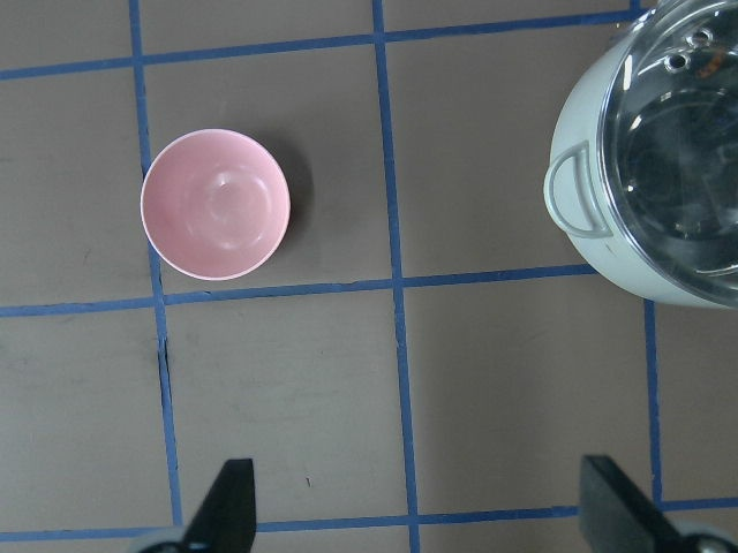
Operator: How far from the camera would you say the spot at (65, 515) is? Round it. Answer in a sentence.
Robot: The camera is separated from the spot at (65, 515) by 0.55 m.
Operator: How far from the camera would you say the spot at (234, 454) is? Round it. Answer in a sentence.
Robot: The camera is separated from the spot at (234, 454) by 0.54 m.
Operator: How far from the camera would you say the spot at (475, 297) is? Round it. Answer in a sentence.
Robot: The camera is separated from the spot at (475, 297) by 0.52 m.
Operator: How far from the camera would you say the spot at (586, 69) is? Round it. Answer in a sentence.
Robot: The camera is separated from the spot at (586, 69) by 0.51 m.
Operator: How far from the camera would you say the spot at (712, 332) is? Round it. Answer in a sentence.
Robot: The camera is separated from the spot at (712, 332) by 0.51 m.
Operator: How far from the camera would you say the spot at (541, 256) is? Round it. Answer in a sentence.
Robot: The camera is separated from the spot at (541, 256) by 0.52 m.
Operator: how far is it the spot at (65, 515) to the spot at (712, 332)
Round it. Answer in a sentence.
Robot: The actual distance between the spot at (65, 515) and the spot at (712, 332) is close to 0.68 m.
